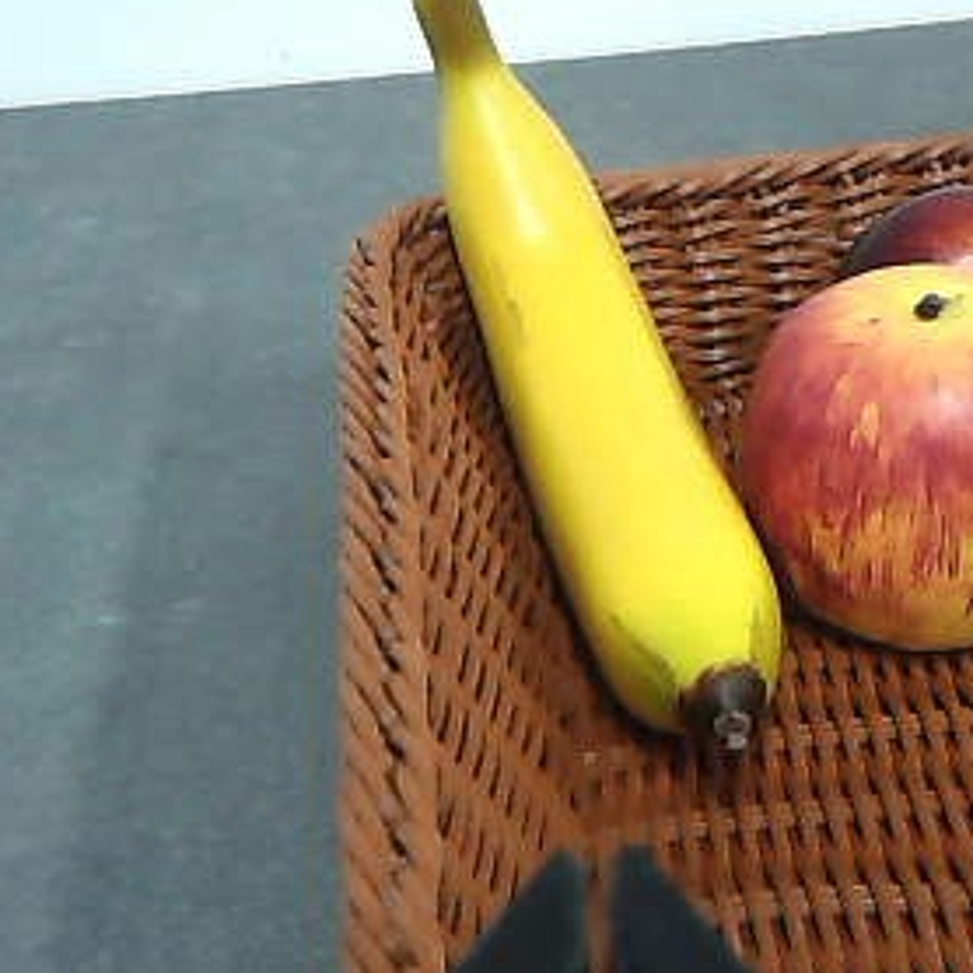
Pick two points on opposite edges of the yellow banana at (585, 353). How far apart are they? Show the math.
Physical span ≈ 3.6 cm
Endpoints: (499, 393), (652, 323)
Apparent span = √((652 - 499)² + (393 - 323)²) = 168 px
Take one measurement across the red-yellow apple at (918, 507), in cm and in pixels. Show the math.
Physical span ≈ 7.6 cm
Endpoints: (918, 264), (918, 649)
Apparent span = 649 - 264 = 385 px
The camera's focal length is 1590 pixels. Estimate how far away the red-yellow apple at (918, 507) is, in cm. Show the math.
Depth = focal length × physical span / apparent span = 1590 × 7.6 / 385 = 31.4 cm
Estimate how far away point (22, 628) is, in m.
0.361
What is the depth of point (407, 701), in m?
0.236
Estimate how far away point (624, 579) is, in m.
0.283
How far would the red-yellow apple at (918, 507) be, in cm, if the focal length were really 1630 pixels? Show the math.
Depth = focal length × physical span / apparent span = 1630 × 7.6 / 385 = 32.2 cm
